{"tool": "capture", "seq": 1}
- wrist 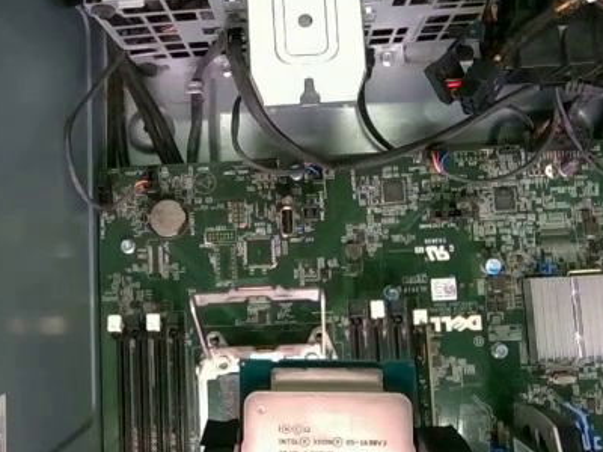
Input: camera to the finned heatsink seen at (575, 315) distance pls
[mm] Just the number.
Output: 315
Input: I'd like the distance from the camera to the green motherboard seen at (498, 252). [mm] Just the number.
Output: 325
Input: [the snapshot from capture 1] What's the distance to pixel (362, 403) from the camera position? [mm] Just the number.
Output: 149
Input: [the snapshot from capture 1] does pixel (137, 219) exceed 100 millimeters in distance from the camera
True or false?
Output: True.
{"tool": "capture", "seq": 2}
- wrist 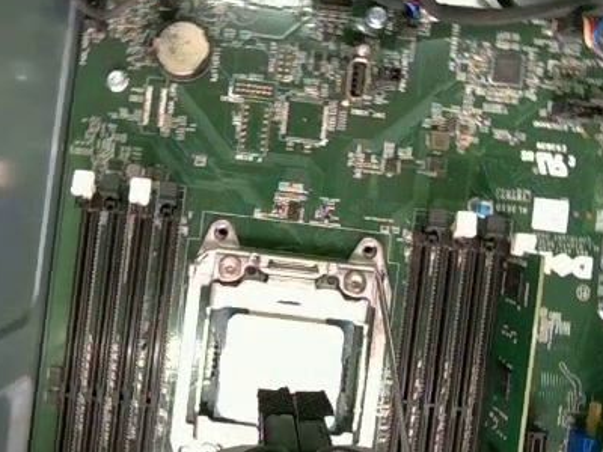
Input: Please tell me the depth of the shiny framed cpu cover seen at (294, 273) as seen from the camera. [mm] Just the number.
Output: 221
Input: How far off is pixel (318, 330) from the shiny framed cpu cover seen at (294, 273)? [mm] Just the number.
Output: 22
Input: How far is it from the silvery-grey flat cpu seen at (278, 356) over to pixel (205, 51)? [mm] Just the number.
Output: 114
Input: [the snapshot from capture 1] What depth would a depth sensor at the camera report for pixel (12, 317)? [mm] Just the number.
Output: 224
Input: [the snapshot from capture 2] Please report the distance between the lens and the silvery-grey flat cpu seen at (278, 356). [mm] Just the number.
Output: 219
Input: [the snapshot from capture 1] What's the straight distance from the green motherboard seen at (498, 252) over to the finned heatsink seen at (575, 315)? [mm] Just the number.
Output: 48
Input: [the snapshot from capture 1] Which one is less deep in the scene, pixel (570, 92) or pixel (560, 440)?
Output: pixel (560, 440)
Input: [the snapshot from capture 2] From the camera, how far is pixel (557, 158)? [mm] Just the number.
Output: 230
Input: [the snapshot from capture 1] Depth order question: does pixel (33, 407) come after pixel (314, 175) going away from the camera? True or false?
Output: False.
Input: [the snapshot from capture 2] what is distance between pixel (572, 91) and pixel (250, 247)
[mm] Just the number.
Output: 135
